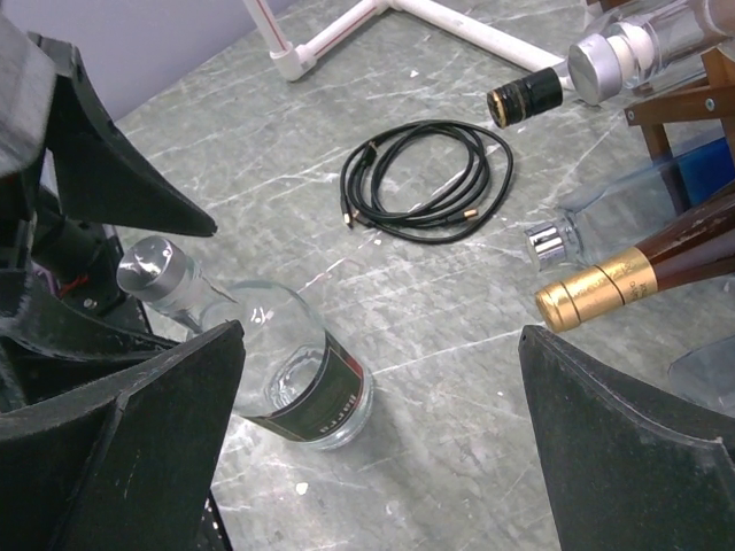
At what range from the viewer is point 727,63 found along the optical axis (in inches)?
10.92

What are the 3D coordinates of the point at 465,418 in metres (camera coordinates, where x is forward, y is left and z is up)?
(0.402, -0.080, -0.116)

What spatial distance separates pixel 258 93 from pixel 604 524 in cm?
73.9

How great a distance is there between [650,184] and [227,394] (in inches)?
12.89

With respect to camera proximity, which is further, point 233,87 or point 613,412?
point 233,87

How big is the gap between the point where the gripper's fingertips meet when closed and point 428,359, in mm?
298

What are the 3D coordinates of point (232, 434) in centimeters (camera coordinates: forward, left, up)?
(46.6, 12.3, -14.6)

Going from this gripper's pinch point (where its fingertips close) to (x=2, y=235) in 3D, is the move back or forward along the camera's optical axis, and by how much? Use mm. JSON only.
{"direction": "forward", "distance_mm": 60}

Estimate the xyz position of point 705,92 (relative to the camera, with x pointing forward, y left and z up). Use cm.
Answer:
(29.5, -21.1, 11.4)

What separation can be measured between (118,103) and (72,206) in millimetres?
652

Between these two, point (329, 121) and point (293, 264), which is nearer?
point (293, 264)

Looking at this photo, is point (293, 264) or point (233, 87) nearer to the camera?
point (293, 264)

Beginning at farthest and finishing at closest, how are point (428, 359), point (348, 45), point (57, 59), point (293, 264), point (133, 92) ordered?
point (133, 92)
point (348, 45)
point (293, 264)
point (428, 359)
point (57, 59)

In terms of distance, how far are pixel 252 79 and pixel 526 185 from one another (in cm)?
46.5

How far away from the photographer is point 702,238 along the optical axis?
259 mm

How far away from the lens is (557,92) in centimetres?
34.3

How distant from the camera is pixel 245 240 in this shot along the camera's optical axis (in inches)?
23.10

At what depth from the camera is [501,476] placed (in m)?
0.372

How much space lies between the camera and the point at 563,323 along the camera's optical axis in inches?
10.83

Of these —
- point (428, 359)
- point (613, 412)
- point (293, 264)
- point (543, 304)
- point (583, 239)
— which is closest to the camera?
point (613, 412)

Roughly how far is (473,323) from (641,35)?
0.266 m

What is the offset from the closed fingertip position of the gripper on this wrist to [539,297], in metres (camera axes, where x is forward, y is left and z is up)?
(0.137, -0.097, 0.005)

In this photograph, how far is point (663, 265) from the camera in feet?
0.862

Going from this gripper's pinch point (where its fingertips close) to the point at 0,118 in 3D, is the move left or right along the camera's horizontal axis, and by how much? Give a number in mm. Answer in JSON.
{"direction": "left", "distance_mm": 94}

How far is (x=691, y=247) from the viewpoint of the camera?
0.854 feet

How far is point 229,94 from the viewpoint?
75.3cm

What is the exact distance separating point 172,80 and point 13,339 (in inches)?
31.06
